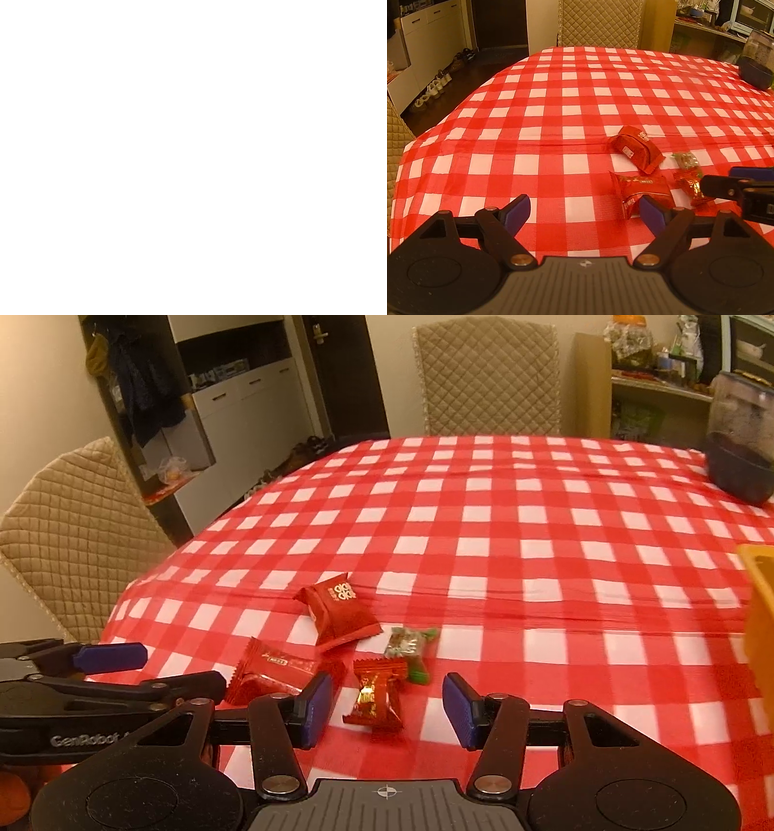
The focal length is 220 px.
### From the camera, how far is the point at x=655, y=125? A rough figure will do.
294 mm, roughly.

### Where along the depth axis is the point at x=497, y=187, counting from the camera? A rough figure will do.
Close to 215 mm.

### Where along the depth axis is the point at x=656, y=139, counting from the camera? A rough figure will do.
I'd estimate 273 mm.

### How far does the camera sit from the point at x=417, y=105? A rough figure will do.
Close to 1554 mm.

### The point at x=484, y=43 and the point at x=694, y=54: which is further from the camera?
The point at x=484, y=43 is further.

### 100 mm: is the point at x=497, y=152 farther than that from the camera? Reply YES or NO.
YES

